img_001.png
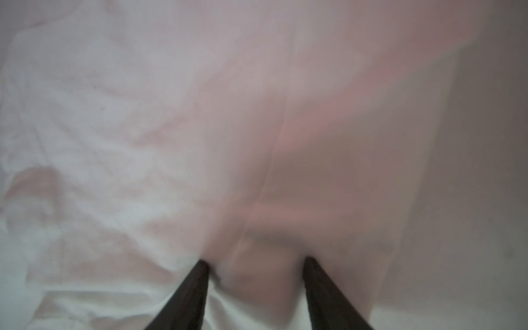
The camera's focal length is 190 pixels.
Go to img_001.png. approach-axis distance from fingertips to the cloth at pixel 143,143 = 3.1 cm
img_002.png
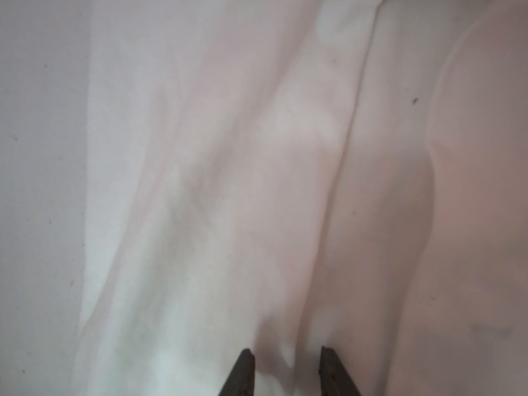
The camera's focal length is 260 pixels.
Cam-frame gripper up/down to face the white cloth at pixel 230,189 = Up
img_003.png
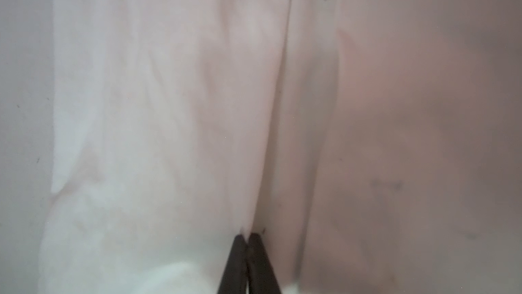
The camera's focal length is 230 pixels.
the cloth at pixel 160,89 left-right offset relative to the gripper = 3.5 cm left
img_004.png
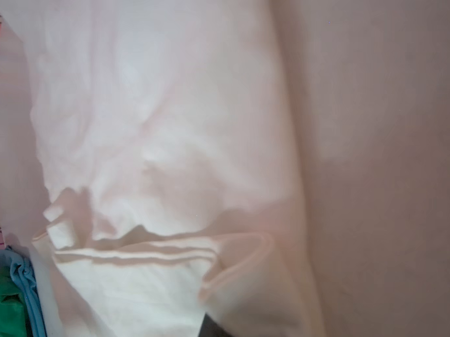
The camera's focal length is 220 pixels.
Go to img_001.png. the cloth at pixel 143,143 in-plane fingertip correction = 5.7 cm left and 5.3 cm up
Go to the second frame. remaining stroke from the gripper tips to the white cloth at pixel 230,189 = 3.0 cm
